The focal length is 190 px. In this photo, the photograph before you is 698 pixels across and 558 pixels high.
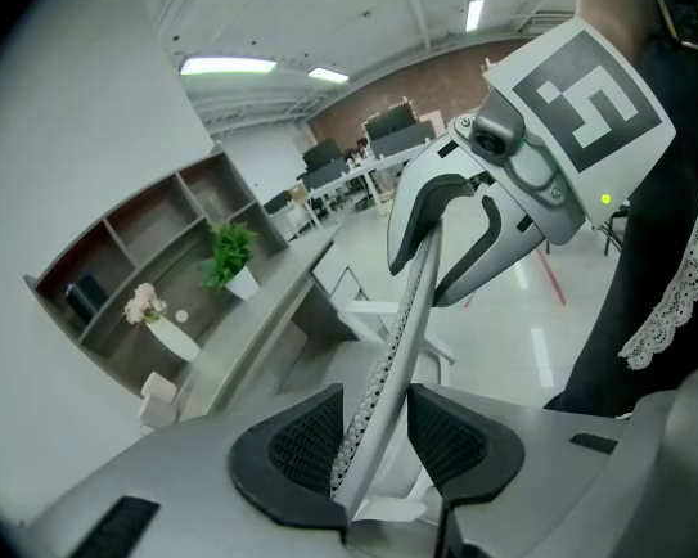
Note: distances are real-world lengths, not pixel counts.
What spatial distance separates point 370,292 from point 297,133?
5408 mm

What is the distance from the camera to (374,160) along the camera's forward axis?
2.364 m

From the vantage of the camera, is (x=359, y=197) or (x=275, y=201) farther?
(x=359, y=197)

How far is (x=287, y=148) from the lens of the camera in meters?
4.398

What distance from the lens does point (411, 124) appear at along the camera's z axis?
1.899 meters

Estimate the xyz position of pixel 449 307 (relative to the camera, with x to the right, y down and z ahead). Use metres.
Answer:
(0.605, 0.172, 1.072)

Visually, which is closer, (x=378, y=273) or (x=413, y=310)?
(x=413, y=310)

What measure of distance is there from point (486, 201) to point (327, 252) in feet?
2.302

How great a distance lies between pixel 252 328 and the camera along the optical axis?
1.671ft

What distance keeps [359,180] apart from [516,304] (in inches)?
130.68

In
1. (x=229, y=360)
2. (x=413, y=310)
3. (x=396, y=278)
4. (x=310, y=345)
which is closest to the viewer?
(x=413, y=310)

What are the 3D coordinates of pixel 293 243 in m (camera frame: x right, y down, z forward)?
(-0.285, -0.183, 0.990)

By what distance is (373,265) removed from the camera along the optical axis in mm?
1937

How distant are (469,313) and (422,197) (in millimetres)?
1077

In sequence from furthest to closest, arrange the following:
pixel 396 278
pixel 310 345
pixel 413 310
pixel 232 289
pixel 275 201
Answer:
pixel 275 201 → pixel 396 278 → pixel 310 345 → pixel 232 289 → pixel 413 310

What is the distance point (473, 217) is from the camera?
178.4cm

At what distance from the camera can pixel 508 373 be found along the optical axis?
2.062ft

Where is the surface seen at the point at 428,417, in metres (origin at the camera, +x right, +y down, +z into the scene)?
(0.039, 0.070, 0.080)

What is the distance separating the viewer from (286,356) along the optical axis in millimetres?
961

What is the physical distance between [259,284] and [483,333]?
3.560 ft

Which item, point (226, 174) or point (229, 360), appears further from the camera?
point (226, 174)

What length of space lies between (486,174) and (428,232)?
0.064 m

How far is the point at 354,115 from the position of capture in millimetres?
4132
